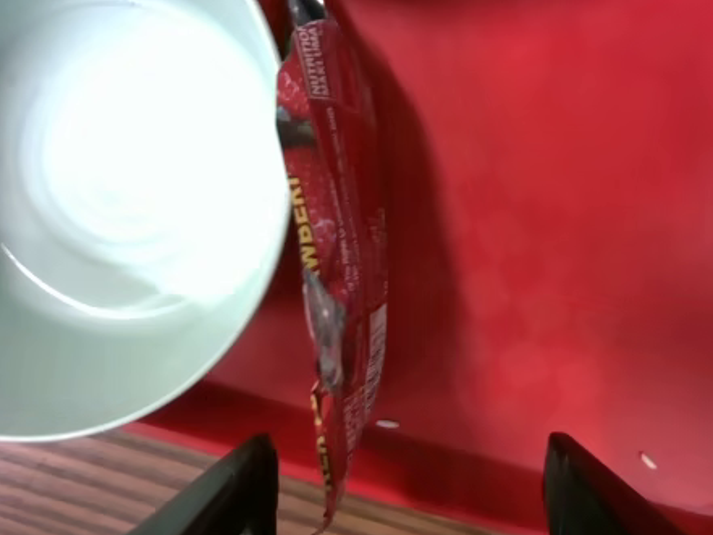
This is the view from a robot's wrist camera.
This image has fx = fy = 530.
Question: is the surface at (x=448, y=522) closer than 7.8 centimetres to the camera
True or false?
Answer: false

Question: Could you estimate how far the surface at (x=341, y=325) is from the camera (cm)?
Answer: Roughly 10.2 centimetres from the viewpoint.

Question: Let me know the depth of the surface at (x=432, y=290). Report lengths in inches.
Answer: About 6.0 inches.

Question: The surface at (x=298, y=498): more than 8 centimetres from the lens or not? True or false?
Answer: true

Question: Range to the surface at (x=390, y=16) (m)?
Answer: About 0.144 metres from the camera.

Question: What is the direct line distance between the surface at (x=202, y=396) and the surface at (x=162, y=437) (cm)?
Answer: That's roughly 1.5 centimetres.

